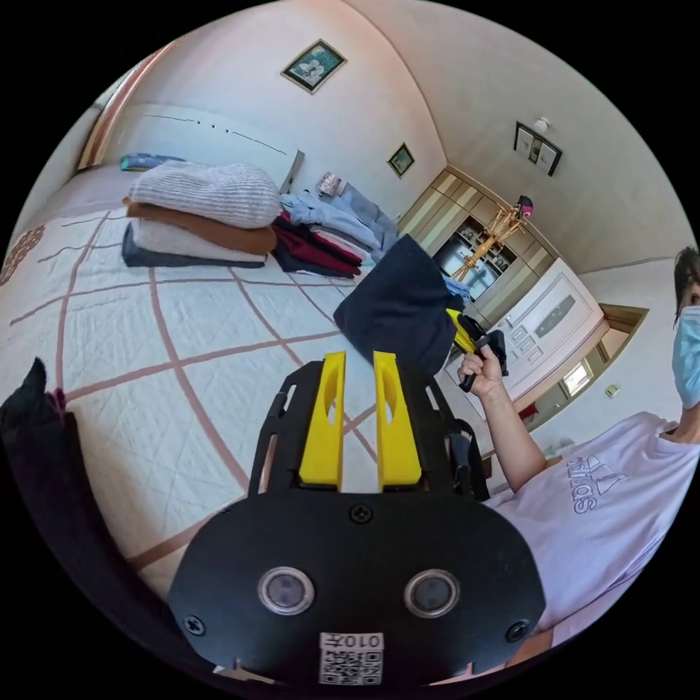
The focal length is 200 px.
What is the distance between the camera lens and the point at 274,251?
0.68 meters

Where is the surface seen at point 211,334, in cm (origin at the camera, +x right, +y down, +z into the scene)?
(-26.6, -4.4, 32.8)

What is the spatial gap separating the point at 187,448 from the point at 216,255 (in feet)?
1.54

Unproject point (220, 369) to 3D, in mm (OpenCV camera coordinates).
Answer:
(-220, 19, 299)

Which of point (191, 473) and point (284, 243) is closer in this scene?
point (191, 473)

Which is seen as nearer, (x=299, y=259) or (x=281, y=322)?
(x=281, y=322)

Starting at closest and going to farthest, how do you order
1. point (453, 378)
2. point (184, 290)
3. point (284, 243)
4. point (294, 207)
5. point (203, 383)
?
1. point (203, 383)
2. point (184, 290)
3. point (294, 207)
4. point (284, 243)
5. point (453, 378)

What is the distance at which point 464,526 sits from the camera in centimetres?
4.0

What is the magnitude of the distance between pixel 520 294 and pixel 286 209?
4.61m

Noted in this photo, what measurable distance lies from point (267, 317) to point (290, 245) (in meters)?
0.38

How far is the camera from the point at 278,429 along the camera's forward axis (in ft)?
0.25

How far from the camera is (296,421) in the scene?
0.263 feet

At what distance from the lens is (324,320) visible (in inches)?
23.03

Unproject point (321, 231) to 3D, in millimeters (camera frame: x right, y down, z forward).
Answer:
(-107, -428, 612)

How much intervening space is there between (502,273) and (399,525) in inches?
197.40

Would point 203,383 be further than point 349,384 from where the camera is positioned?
No

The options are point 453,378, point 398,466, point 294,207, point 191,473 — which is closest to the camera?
point 398,466

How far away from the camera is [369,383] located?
19.95 inches

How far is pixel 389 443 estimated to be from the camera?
0.237ft

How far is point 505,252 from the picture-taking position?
3304 millimetres

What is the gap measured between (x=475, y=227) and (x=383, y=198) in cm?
213.9

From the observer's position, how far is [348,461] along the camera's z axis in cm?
33.0

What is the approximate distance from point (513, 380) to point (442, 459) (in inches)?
126.55
